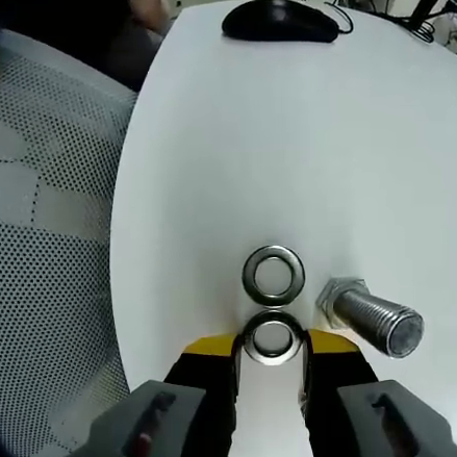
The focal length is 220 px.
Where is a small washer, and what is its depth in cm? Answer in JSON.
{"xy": [264, 253], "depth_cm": 12.7}
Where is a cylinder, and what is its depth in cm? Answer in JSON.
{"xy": [389, 326], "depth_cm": 6.1}
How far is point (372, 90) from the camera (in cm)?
13.9
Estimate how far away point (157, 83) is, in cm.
14.3
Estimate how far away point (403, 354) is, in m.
0.057
